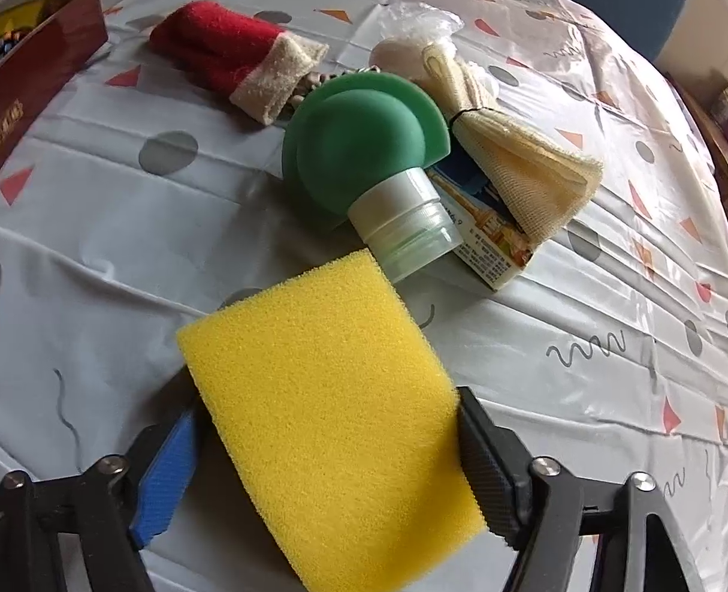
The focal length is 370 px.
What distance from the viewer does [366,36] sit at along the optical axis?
0.237 m

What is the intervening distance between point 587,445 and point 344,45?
0.292 metres

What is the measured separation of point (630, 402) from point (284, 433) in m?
0.188

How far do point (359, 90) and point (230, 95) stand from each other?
8.4 centimetres

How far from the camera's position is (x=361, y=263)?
0.118 meters

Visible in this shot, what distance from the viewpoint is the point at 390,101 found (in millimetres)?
130

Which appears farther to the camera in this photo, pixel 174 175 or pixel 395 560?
pixel 174 175

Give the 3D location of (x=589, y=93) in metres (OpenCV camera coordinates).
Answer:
(0.247, -0.210, 0.295)

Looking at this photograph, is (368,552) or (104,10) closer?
(368,552)

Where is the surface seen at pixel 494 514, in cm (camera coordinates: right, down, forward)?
(3.3, 5.2, 7.4)

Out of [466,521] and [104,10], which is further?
[104,10]

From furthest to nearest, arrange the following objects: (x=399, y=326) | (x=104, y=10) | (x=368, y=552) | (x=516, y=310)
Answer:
(x=104, y=10) > (x=516, y=310) > (x=399, y=326) > (x=368, y=552)

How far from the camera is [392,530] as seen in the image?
3.46 inches

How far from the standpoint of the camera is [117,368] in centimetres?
10.9

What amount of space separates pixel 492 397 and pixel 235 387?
0.103 m

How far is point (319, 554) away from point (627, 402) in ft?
0.584

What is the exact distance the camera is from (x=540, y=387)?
151 mm

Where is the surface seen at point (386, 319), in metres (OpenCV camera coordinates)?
(0.007, 0.007, 0.112)

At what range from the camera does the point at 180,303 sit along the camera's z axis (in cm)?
12.6

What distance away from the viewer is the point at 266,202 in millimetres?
153

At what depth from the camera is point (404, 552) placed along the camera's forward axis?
8.6cm

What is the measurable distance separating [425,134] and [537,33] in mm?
373

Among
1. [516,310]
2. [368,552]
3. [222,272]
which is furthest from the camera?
[516,310]
